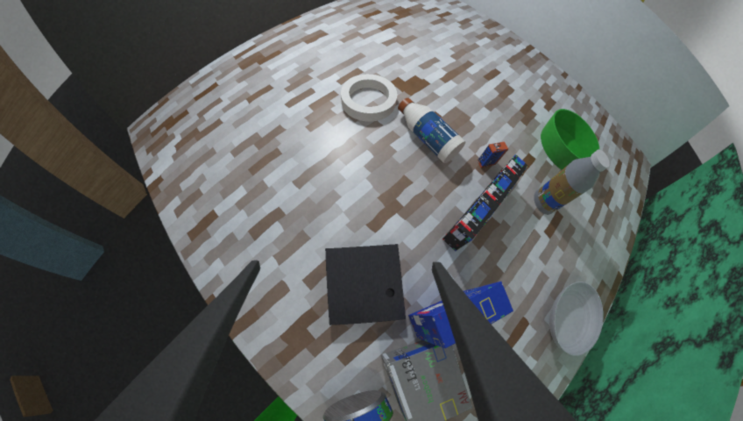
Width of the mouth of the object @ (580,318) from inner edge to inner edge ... 12 cm
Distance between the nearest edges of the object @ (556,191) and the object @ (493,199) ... 6 cm
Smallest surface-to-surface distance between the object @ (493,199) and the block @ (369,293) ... 7 cm
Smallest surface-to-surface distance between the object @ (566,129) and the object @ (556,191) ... 7 cm
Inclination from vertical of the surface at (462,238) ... 1°
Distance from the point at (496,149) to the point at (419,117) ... 14 cm
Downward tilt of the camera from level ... 69°
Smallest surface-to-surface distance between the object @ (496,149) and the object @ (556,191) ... 9 cm
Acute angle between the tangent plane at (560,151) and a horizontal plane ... 87°
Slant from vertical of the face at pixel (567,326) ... 90°
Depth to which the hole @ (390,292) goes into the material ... 2 cm
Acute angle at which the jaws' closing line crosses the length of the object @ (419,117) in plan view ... 52°
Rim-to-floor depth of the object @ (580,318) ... 3 cm
